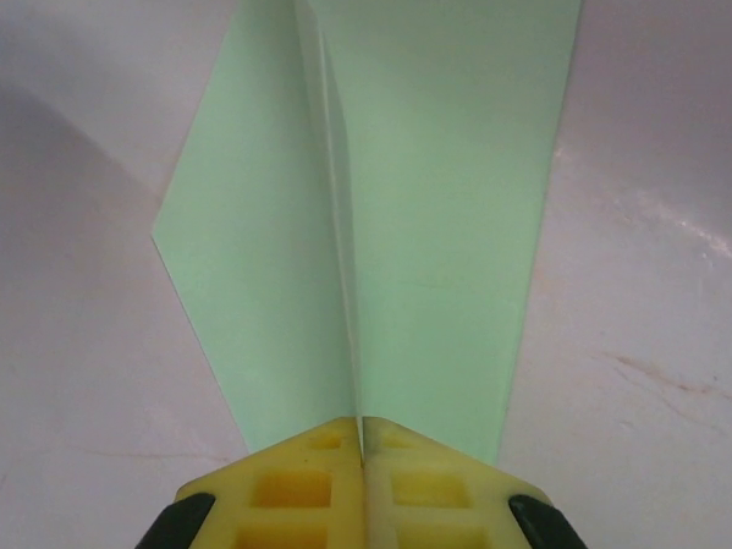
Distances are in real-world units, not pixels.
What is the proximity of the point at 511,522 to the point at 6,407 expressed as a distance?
0.443ft

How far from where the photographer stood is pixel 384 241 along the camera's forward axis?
117 millimetres

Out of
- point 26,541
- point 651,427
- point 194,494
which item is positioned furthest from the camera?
point 26,541

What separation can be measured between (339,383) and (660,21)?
0.117 m

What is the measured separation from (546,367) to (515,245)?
28 mm

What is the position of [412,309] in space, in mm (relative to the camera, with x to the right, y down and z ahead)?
(11, 8, 112)

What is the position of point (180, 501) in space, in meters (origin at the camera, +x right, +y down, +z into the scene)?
(-0.024, 0.030, 0.062)

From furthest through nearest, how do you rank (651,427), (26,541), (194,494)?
(26,541) > (651,427) > (194,494)

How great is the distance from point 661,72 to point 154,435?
0.150m

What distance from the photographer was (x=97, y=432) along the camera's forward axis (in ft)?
0.396

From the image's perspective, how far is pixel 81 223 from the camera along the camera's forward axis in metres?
0.138

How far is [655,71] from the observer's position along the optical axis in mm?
114

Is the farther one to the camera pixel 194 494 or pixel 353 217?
pixel 353 217

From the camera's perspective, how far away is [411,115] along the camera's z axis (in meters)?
0.124

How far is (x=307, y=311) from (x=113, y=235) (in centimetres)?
6.4

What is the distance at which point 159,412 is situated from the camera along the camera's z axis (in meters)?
0.119

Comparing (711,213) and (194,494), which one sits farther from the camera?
(711,213)

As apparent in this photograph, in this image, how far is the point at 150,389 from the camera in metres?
0.120

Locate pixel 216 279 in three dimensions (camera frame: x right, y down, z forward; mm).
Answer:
(-39, 1, 124)

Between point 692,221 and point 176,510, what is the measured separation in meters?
0.112

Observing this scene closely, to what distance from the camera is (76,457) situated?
0.120 meters

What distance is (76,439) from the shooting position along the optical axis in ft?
0.399
